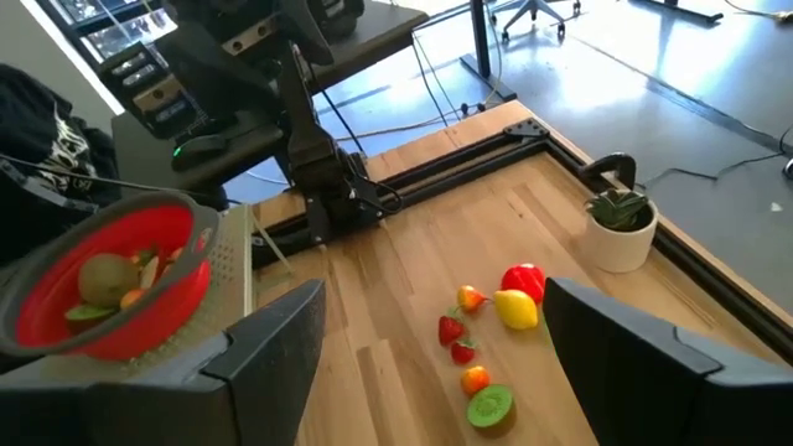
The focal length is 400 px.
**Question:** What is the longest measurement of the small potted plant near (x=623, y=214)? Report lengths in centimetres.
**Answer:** I make the small potted plant near (x=623, y=214) about 10.2 centimeters.

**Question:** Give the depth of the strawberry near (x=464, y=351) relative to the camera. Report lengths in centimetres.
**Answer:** Around 46.3 centimeters.

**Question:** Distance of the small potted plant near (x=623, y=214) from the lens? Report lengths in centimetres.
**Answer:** I'd estimate 46.3 centimeters.

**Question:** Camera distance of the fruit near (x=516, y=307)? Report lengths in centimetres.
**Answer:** Estimated at 46.5 centimeters.

